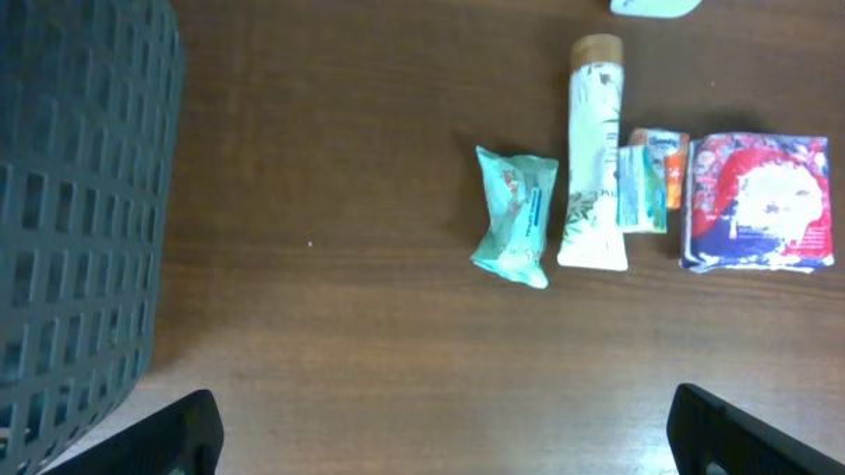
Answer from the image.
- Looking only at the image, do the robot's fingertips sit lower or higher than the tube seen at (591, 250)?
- lower
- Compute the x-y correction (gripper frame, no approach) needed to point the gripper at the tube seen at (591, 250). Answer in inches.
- 5.0 in right, 4.1 in down
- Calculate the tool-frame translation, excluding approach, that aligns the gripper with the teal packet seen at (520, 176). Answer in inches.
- 2.4 in right, 1.6 in down
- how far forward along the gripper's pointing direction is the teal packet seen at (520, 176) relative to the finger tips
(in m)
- 0.308 m
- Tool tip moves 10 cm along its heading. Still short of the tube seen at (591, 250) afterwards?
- yes
